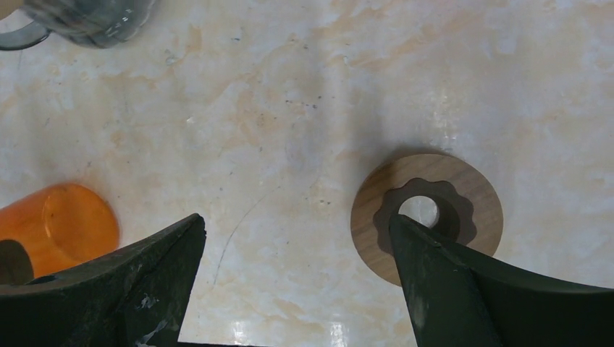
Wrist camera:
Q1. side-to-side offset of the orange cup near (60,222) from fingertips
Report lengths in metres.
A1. Left 0.201 metres

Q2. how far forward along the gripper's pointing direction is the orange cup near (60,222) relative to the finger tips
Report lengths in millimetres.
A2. 56 millimetres

